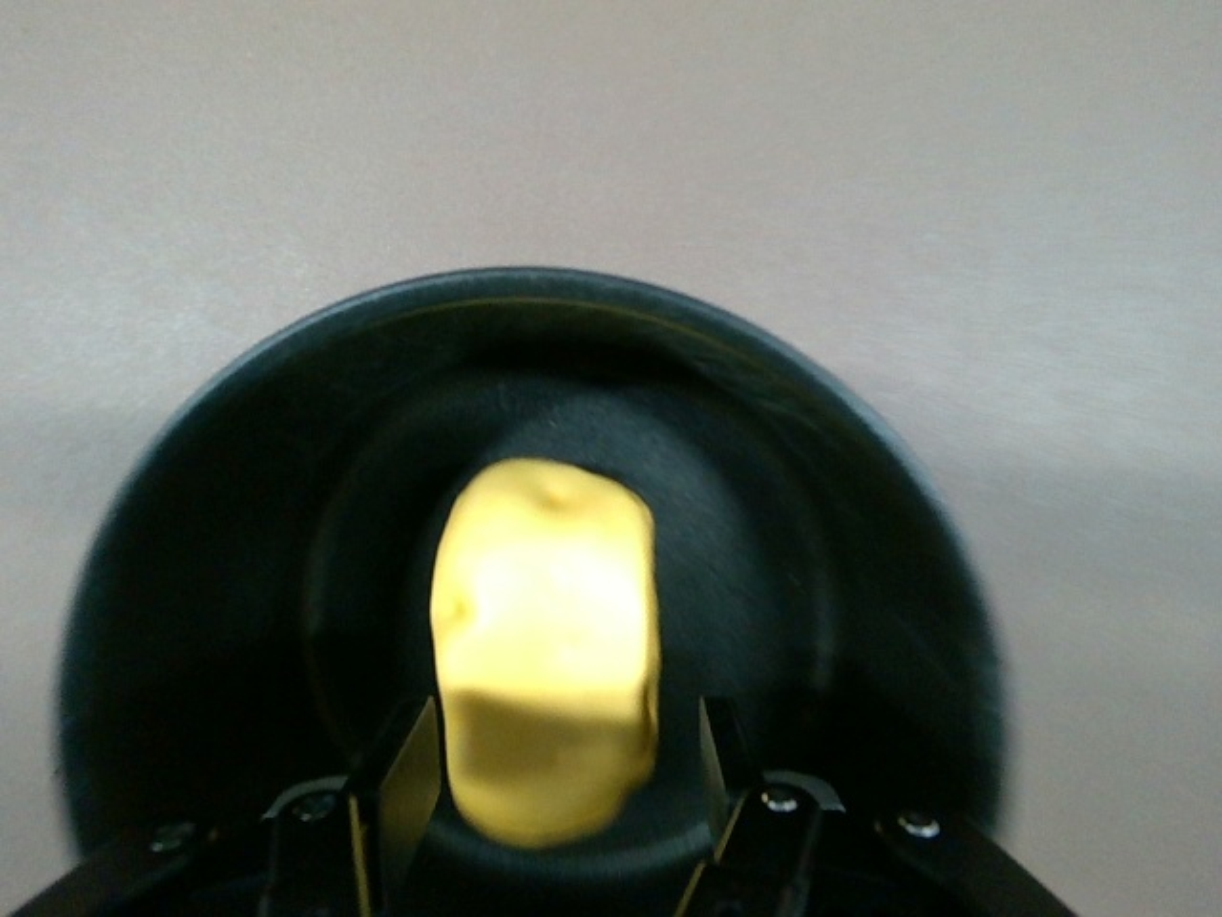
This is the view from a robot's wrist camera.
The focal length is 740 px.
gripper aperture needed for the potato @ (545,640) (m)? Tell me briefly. Around 0.052 metres, I'd say.
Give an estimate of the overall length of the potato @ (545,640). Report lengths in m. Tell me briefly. 0.092 metres end to end.
